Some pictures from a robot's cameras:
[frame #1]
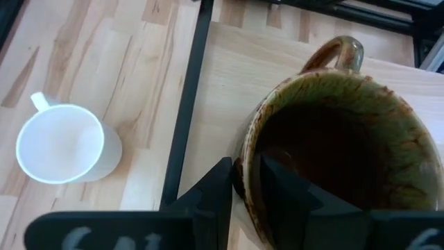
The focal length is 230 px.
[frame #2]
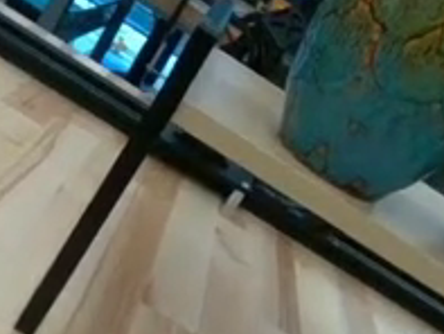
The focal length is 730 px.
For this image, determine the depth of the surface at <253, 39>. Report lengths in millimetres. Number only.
738
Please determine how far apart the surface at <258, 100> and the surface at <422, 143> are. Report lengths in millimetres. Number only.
118
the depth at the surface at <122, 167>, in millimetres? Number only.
349
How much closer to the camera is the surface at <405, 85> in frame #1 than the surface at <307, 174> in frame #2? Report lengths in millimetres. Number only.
99
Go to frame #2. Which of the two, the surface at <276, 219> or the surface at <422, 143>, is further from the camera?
surface at <276, 219>
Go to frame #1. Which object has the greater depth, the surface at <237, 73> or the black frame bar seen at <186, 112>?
surface at <237, 73>
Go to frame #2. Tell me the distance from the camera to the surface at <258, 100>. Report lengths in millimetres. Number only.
439
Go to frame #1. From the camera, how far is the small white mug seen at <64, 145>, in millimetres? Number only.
302
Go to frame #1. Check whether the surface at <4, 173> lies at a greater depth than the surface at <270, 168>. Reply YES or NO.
YES
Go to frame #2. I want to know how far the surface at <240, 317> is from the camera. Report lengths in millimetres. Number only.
540
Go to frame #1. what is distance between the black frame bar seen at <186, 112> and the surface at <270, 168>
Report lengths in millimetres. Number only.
114
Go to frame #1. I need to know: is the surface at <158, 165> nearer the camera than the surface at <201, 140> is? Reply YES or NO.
NO
